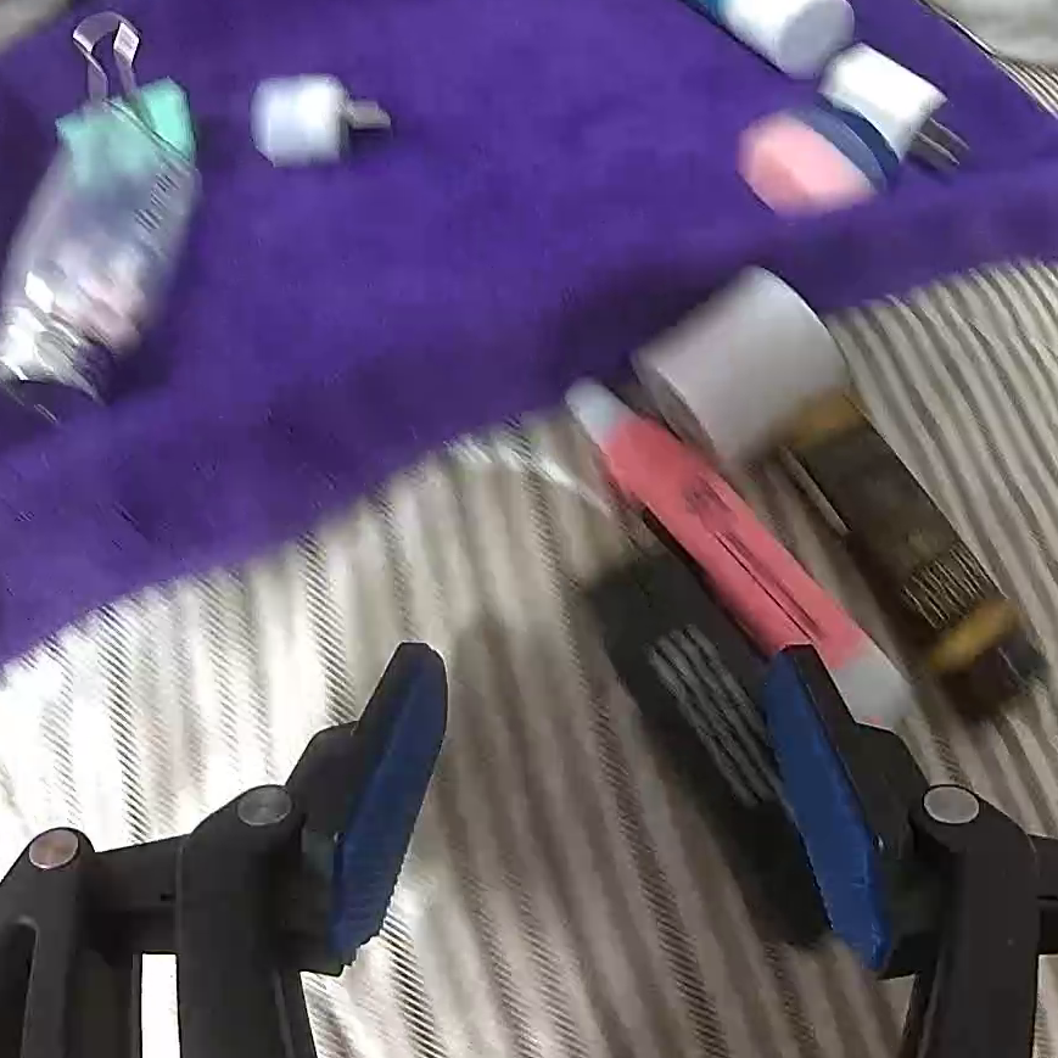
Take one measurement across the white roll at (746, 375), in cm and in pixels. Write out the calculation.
True span ≈ 2.9 cm
Endpoints: (697, 310), (786, 428)
Span in the image = √((786 − 697)² + (428 − 310)²) = 148 px
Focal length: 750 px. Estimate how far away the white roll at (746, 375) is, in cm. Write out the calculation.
Distance = focal length × true span ÷ span in the image = 750 × 2.9 ÷ 148 = 14.7 cm
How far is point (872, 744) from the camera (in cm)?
8.7
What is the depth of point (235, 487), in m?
0.12
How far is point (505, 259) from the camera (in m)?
0.17
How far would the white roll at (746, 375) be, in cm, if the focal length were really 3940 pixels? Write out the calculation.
Distance = focal length × true span ÷ span in the image = 3940 × 2.9 ÷ 148 = 77.2 cm
